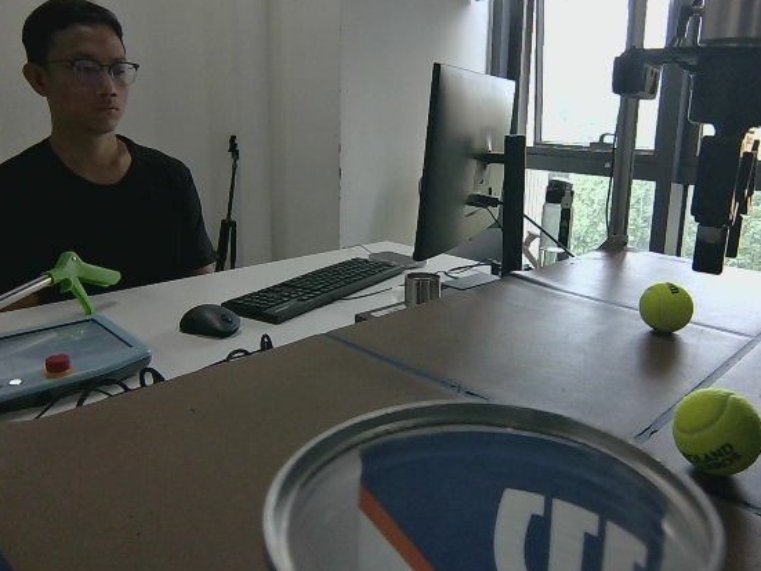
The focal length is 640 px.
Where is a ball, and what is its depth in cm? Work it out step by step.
Position in the image: (717, 425)
Opposite edges: (718, 389), (718, 474)
Size in the image = 474 − 389 = 85 px
True size ≈ 6.5 cm
Depth = focal length × true size / size in the image = 640 × 6.5 / 85 = 48.9 cm
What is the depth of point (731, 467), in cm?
49.1
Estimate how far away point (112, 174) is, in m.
1.358
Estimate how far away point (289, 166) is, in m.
2.559
